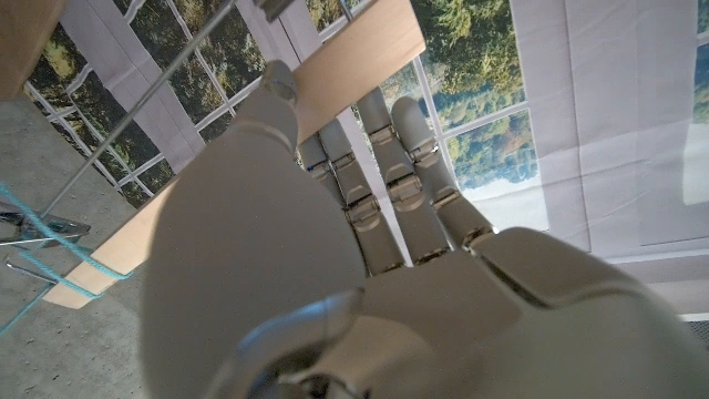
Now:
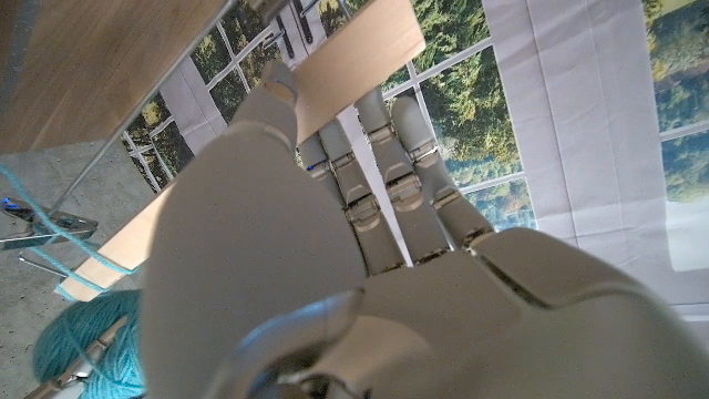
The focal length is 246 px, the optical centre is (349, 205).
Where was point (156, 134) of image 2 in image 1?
[75, 90]
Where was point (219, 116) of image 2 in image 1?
[150, 60]
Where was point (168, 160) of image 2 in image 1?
[98, 123]
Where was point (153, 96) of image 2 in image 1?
[56, 36]
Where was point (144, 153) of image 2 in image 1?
[68, 117]
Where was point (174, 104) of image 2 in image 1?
[88, 47]
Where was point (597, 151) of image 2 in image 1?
[617, 66]
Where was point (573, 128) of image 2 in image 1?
[591, 36]
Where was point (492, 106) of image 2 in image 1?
[492, 16]
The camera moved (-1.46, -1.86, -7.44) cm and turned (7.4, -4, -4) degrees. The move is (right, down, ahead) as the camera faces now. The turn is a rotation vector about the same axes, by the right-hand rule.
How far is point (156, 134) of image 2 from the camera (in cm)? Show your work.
Match in image 1: (75, 90)
Lens distortion: small, but non-square pixels can throw off triangulation
Depth ≈ 71.3 cm
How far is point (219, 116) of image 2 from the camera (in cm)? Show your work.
Match in image 1: (150, 60)
Lens distortion: small, but non-square pixels can throw off triangulation
Depth ≈ 60.8 cm
